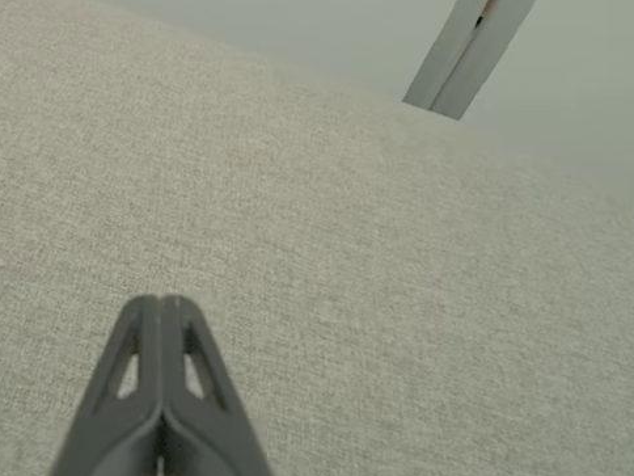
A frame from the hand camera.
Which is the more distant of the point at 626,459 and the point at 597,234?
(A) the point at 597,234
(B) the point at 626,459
A

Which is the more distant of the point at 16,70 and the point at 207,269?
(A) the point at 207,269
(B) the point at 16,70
B

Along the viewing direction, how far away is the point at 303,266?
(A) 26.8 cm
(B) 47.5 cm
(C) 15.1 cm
A

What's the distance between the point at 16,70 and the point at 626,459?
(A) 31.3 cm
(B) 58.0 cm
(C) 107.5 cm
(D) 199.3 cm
A

